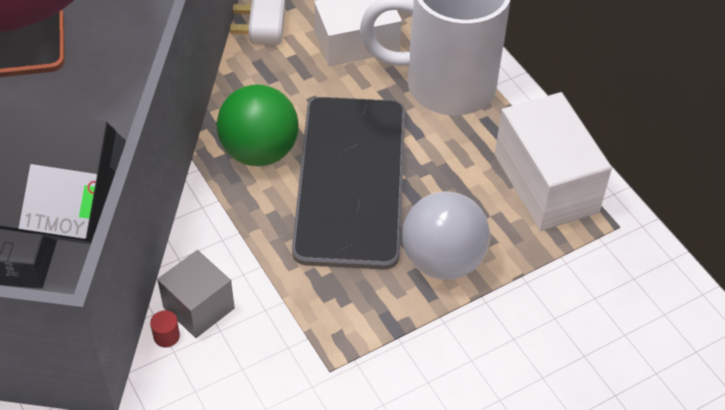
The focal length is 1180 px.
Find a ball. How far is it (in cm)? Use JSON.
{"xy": [445, 235], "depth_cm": 73.1}
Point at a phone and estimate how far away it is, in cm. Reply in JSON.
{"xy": [350, 184], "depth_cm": 81.0}
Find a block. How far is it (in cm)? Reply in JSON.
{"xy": [551, 161], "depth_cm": 77.1}
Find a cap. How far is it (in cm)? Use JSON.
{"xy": [165, 329], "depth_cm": 72.7}
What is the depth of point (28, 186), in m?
0.713
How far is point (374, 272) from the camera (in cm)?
77.5
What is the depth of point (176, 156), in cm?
78.4
